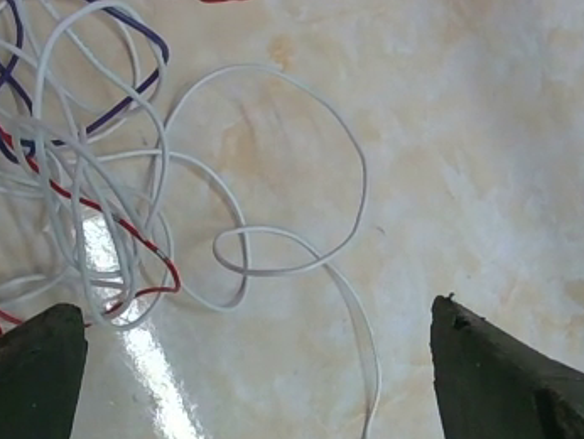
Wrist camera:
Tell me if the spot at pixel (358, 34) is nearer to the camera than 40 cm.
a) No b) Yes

b

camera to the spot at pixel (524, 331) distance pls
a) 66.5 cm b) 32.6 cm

b

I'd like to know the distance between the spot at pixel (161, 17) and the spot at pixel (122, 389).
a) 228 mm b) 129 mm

b

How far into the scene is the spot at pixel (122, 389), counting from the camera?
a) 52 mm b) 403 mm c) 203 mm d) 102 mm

c

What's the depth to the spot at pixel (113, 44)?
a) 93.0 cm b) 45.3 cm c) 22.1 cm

c

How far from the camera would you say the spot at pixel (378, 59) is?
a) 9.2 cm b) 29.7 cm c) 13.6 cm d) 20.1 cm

b

